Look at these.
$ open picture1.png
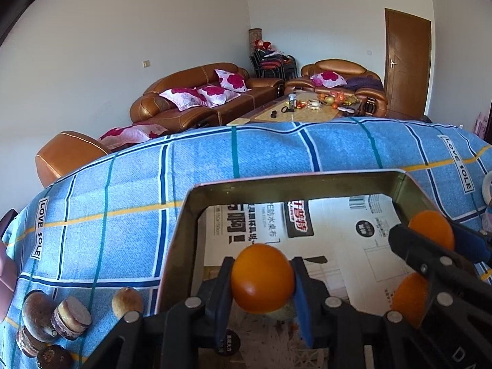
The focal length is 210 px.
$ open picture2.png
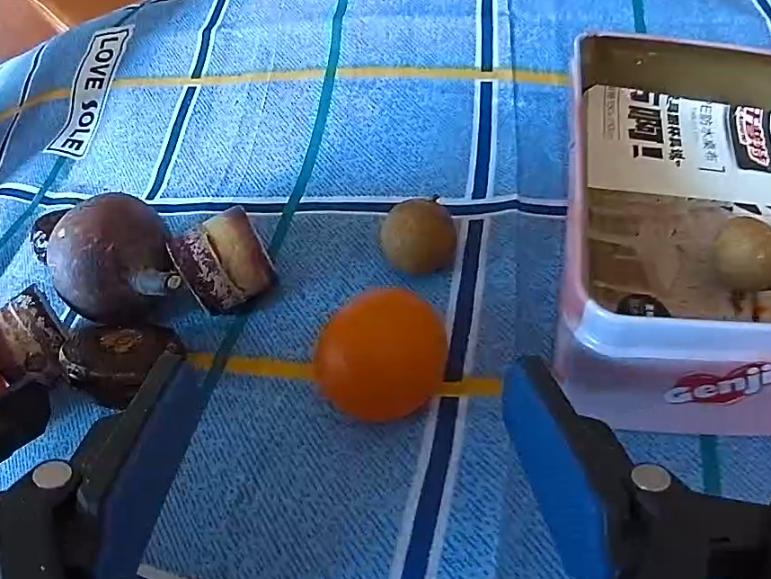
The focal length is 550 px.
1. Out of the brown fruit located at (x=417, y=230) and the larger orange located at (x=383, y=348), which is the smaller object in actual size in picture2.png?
brown fruit
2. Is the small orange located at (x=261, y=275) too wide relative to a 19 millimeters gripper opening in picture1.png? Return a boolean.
true
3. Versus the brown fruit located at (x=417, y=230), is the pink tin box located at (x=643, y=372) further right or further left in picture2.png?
right
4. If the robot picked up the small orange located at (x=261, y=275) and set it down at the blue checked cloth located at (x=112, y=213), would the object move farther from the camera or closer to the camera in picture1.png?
farther
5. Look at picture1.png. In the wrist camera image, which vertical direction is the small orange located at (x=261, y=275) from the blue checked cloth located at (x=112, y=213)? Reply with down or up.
down
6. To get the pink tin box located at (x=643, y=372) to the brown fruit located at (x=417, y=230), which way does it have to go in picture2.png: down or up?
up
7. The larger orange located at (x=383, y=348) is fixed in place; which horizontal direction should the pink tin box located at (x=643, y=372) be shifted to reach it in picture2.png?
left
